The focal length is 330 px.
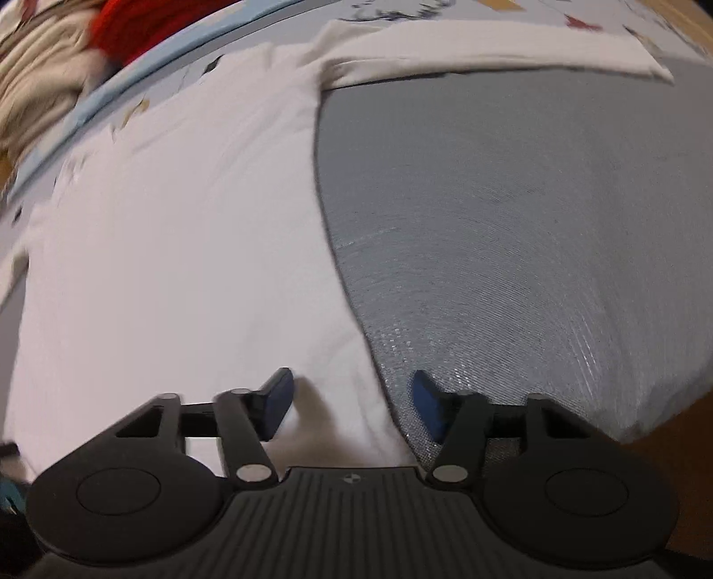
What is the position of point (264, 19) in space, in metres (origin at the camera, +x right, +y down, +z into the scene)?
(-0.169, -0.544, 0.461)

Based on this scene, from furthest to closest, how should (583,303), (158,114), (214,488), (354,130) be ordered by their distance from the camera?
1. (158,114)
2. (354,130)
3. (583,303)
4. (214,488)

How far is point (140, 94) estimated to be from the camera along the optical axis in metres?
0.463

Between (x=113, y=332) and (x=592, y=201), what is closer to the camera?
(x=592, y=201)

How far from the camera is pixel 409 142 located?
23.5 centimetres

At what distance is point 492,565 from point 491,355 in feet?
0.459

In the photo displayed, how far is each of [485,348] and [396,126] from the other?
18.8 cm

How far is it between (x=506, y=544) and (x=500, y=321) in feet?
0.477

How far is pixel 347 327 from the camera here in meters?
0.185

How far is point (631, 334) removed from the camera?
0.471 feet

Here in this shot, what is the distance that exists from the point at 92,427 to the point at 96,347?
0.072 metres

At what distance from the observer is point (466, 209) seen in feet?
0.656

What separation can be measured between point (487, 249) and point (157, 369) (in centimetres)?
23.6

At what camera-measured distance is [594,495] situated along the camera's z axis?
41 mm

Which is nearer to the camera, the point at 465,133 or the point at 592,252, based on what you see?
the point at 592,252

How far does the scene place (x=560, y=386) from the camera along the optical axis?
146mm

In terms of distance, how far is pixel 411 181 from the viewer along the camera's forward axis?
219 mm

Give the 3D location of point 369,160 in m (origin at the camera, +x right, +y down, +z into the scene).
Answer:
(0.013, -0.104, 0.236)

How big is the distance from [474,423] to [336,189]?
194 mm

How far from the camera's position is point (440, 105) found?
0.245 metres

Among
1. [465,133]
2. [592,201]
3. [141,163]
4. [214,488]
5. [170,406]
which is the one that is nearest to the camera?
[214,488]

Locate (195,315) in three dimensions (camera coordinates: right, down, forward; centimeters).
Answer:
(-10.9, 1.1, 21.5)

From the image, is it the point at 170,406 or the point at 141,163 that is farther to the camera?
the point at 141,163
